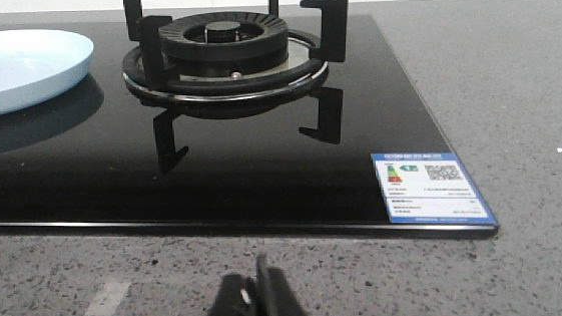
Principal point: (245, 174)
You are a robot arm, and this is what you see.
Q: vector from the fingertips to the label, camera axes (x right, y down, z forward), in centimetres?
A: (8.9, -2.6, 13.4)
